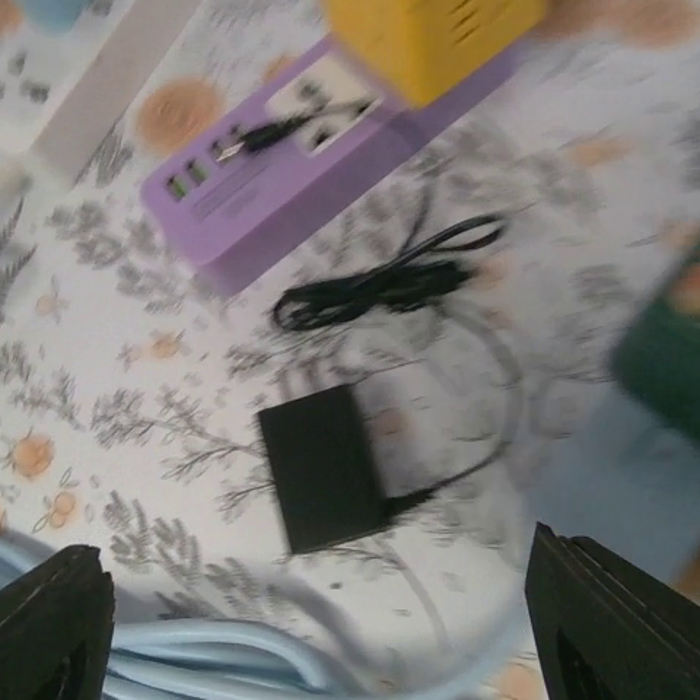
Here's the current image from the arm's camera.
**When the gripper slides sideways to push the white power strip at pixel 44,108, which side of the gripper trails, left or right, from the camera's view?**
right

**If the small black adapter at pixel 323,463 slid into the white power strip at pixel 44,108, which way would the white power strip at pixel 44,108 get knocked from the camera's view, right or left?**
left

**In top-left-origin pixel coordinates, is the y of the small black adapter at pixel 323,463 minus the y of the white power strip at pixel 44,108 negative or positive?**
positive

